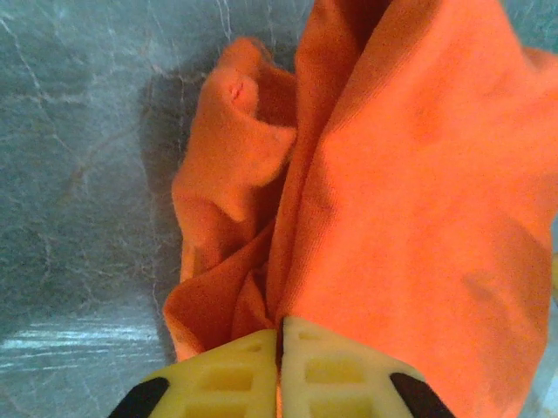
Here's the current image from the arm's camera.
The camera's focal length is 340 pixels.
distance from camera to the spot at [116, 133]? [cm]
Answer:
8.7 centimeters
the spot at [101, 162] further from lens than the shirt @ [410, 219]
Answer:
no
Say the depth of the spot at [388, 323]. [cm]
Answer:
15.2 centimeters
I want to know how far the spot at [324, 234] is from the camera. [cm]
Answer:
10.6 centimeters
